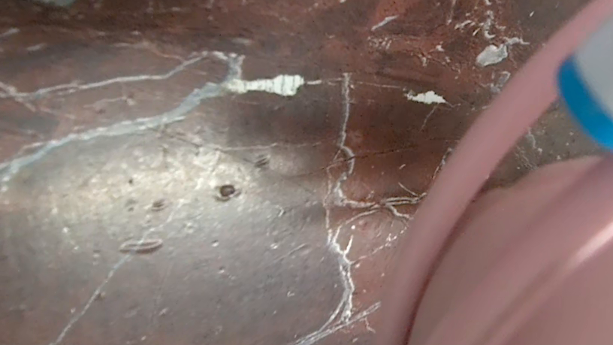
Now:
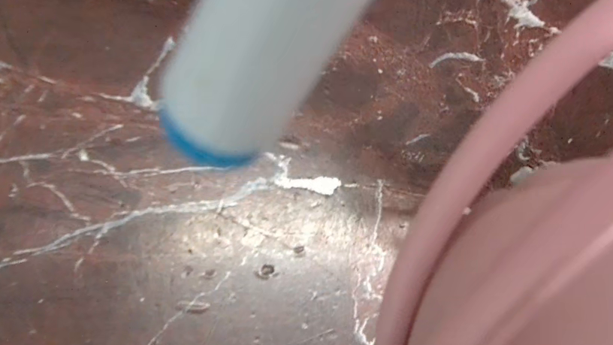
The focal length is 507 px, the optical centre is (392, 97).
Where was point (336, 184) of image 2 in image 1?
[298, 82]
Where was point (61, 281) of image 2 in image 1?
out of view
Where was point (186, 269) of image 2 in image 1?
[129, 203]
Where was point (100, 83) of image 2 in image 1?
out of view
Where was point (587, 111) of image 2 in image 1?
out of view
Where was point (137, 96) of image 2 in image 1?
out of view
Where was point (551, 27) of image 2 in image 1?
out of view
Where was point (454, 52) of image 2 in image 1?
out of view
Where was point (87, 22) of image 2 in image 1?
out of view
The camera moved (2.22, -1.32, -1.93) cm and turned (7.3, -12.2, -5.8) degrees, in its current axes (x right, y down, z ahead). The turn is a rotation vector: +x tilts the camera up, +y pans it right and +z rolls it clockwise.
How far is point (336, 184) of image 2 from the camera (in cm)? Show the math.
Same point in image 1: (298, 82)
Lens distortion: small
With the camera's turn undone = (298, 82) rotated by (-7.3, 12.2, 5.8) degrees = (406, 143)
Disparity in x = 406 - 336 = 70 px
Pixels from centre = 406 - 392 = 14 px
Depth = (focal length * move right - pixels from centre * move ahead) / disparity = (507 * 2.22 - 14 * (-1.93)) / 70 = (1125.54 - (-27.02)) / 70 = 1152.56 / 70 = 16.5 cm
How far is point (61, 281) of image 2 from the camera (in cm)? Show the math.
Same point in image 1: out of view, so can't triangulate
Depth by eye ≈ 15.3 cm
